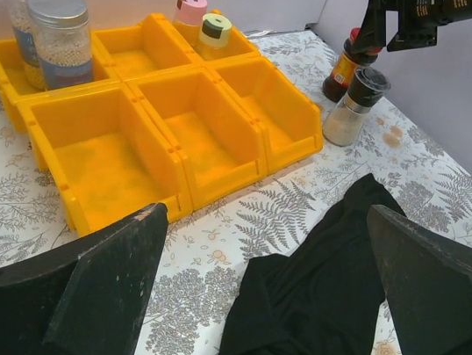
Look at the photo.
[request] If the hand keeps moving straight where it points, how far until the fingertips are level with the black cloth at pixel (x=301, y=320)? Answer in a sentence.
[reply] The approach depth from the fingertips to the black cloth at pixel (x=301, y=320) is about 2.8cm.
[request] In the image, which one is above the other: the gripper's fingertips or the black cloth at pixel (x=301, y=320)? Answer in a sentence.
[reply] In the image, the gripper's fingertips are above the black cloth at pixel (x=301, y=320).
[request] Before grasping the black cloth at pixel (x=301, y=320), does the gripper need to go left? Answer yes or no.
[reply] no
